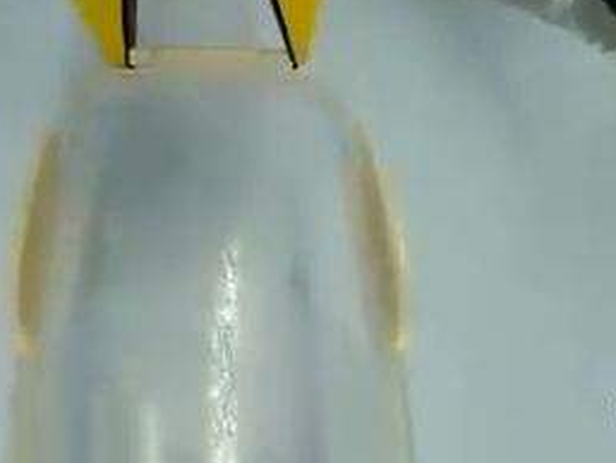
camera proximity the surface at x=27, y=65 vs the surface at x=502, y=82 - the surface at x=27, y=65
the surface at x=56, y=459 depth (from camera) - 175 mm
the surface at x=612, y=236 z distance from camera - 371 mm
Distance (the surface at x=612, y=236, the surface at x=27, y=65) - 461 mm
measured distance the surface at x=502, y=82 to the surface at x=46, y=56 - 380 mm
